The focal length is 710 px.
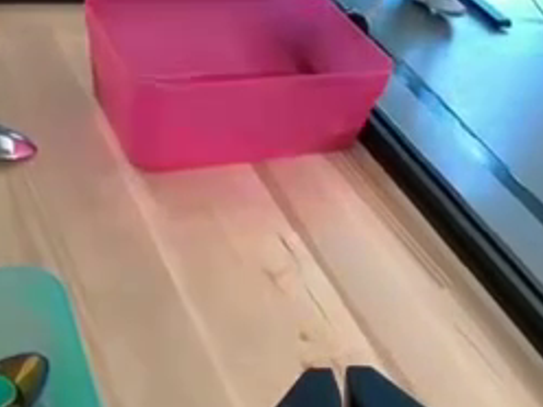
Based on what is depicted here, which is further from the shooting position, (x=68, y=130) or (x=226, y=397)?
(x=68, y=130)

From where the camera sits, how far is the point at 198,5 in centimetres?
52.7

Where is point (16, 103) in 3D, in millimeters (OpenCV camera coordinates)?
(-171, -66, 483)

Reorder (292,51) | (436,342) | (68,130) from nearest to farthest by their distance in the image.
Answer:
(436,342) < (68,130) < (292,51)

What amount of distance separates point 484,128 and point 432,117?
0.602ft

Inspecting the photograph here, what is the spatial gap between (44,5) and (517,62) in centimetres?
257.6

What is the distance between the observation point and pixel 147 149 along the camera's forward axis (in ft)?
1.460

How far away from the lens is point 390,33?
282.5cm

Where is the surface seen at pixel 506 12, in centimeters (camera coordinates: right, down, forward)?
(104.5, -84.2, 323.2)

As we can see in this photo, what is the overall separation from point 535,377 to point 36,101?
1.194 ft

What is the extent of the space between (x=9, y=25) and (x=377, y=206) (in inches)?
12.45

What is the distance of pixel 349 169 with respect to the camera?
503 mm

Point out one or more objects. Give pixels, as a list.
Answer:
- pink bin (226, 77)

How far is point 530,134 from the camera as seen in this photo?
2.427 m

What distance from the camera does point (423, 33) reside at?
2884mm

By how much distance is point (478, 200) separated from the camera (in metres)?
2.054

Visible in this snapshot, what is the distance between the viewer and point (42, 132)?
0.464m

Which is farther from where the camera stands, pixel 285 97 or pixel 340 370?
pixel 285 97
